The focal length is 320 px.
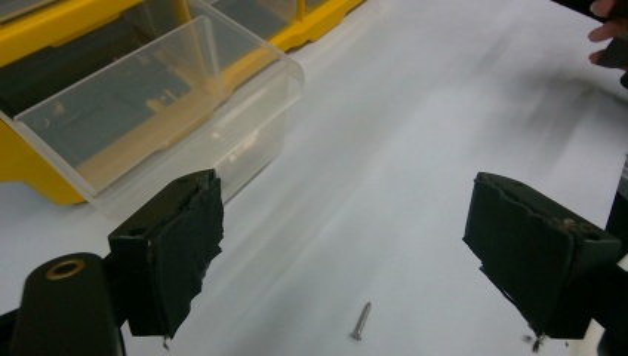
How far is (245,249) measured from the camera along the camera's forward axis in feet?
0.729

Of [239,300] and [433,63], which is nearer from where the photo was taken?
[239,300]

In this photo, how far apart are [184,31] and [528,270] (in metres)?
0.199

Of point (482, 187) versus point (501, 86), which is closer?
point (482, 187)

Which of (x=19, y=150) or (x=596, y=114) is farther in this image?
(x=596, y=114)

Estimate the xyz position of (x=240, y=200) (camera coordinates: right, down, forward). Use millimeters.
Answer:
(-55, 17, 239)

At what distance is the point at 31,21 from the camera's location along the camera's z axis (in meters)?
0.149

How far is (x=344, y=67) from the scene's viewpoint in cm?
32.2

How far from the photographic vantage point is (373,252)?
23.0cm

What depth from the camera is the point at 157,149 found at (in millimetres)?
241

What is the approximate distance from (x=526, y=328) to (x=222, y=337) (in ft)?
0.653

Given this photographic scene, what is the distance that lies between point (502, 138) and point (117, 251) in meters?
0.318

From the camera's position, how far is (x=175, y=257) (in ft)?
0.231

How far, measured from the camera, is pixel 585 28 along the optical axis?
0.392 m

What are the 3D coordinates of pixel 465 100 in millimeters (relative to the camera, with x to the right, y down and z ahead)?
(149, -77, 314)

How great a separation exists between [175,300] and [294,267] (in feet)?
0.503

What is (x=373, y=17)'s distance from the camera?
367 mm
